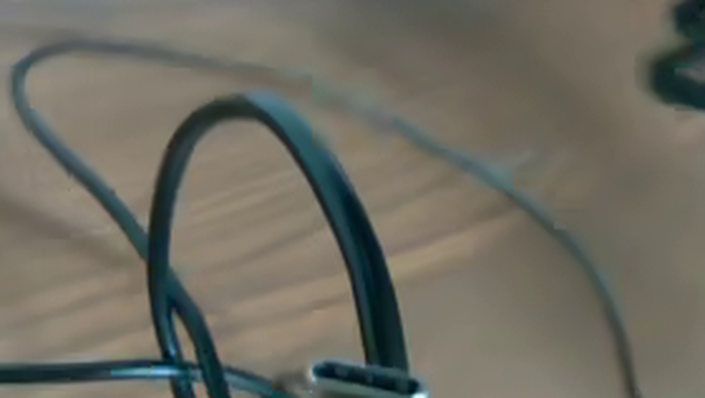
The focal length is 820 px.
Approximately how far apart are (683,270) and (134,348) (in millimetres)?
441

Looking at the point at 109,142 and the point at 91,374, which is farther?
the point at 109,142

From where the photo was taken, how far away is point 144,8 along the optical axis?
0.447 meters

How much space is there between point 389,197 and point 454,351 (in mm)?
98

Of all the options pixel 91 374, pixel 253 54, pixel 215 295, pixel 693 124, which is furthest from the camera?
pixel 693 124

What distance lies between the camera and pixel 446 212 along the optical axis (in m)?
0.511

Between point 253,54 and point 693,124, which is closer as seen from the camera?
point 253,54

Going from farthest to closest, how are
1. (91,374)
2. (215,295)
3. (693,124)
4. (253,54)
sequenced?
(693,124)
(253,54)
(215,295)
(91,374)

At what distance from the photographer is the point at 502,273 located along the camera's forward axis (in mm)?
517

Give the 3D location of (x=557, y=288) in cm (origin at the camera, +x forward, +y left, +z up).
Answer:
(54.0, -13.7, -6.0)

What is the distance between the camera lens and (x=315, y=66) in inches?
19.67

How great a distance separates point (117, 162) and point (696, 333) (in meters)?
0.441

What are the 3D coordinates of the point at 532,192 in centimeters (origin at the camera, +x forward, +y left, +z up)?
(56.5, -12.6, 0.4)

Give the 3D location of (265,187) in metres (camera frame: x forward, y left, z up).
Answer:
(0.444, 0.046, 0.006)

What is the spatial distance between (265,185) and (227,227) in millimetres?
37

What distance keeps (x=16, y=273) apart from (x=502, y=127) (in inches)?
13.50

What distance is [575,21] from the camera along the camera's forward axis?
690mm

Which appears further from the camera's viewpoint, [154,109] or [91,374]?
[154,109]

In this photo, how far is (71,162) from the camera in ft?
1.274

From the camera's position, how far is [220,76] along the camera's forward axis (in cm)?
45.6

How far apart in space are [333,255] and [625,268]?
253mm

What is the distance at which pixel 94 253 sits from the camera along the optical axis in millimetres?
377

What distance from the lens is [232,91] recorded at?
457 mm
